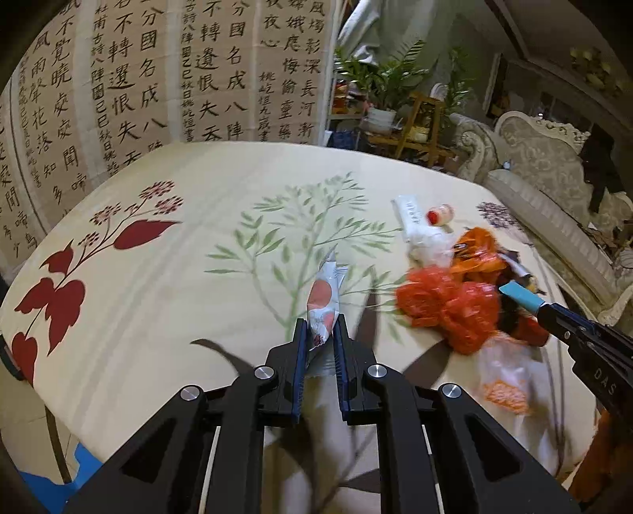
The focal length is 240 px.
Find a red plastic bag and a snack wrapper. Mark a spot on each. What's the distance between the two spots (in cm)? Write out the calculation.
Red plastic bag: pixel (469, 316), depth ≈ 14.2 cm
Snack wrapper: pixel (324, 293), depth ≈ 12.3 cm
Gap in the image plane ≈ 10.4 cm
Depth gap = 14.2 - 12.3 = 1.9 cm
Distance = √(gap in the image plane² + depth gap²) = √(10.4² + 1.9²) = 10.6 cm
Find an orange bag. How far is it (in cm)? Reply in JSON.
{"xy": [475, 261], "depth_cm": 17.7}
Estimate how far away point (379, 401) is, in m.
0.068
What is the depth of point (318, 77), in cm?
79.2
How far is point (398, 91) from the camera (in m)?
1.011
